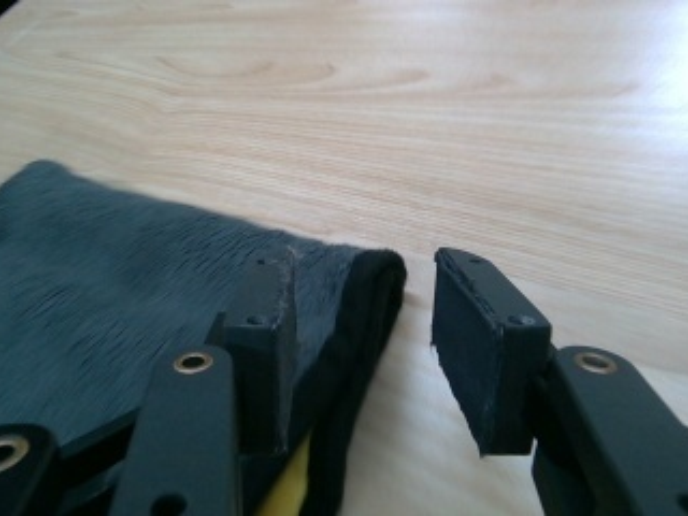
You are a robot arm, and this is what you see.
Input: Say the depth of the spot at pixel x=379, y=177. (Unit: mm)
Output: 192 mm
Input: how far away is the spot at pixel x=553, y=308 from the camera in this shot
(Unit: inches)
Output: 5.6 in
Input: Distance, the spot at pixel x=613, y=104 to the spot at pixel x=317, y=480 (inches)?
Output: 6.7 in
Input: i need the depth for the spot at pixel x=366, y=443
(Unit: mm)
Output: 134 mm
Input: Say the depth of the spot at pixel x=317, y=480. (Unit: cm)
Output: 11.1 cm
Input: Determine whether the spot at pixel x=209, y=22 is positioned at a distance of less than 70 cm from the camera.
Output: Yes
